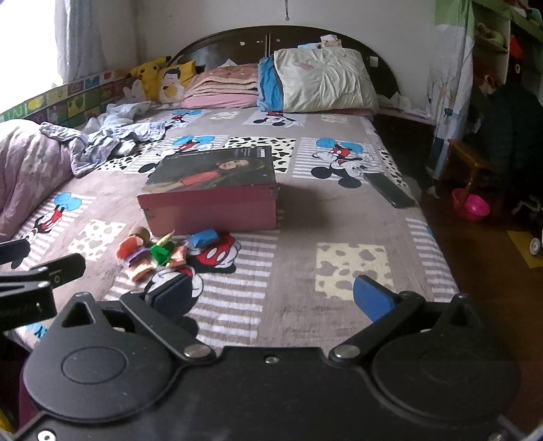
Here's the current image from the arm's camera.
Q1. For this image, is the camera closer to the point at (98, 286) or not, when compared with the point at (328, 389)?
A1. no

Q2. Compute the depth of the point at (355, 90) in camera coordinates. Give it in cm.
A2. 124.2cm

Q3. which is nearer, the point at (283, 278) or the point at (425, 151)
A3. the point at (283, 278)

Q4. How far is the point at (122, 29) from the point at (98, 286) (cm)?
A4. 223.4cm

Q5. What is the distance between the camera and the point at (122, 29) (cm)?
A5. 140.1cm

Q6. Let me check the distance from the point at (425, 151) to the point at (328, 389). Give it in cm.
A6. 197.9cm

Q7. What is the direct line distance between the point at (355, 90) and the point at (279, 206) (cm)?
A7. 105.1cm

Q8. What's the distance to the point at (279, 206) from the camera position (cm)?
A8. 59.2cm

